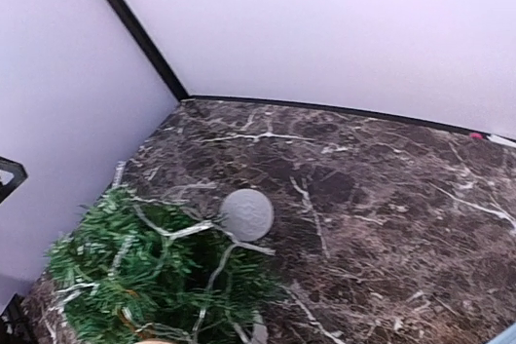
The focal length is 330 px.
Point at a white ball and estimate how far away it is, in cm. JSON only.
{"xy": [247, 210], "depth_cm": 30.1}
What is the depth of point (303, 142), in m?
0.588
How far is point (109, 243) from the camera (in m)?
0.231
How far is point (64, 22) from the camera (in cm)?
64.8
